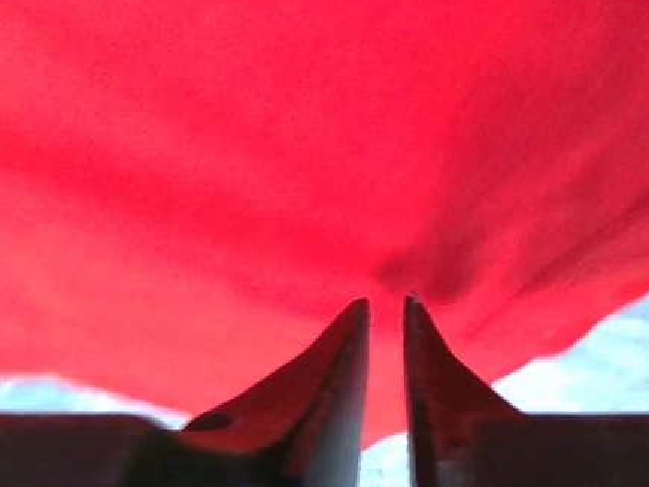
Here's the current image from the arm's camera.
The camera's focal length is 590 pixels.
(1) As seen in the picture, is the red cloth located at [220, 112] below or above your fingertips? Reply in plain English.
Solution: In the picture, the red cloth located at [220, 112] is above the fingertips.
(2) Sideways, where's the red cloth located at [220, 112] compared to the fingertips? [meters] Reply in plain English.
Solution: Compared with the fingertips, the red cloth located at [220, 112] sits off to the side by 0.033 meters to the left.
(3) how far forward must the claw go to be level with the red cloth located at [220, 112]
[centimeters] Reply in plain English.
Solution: Along the tool axis, the red cloth located at [220, 112] sits beyond the tool tip by 1.4 centimeters.
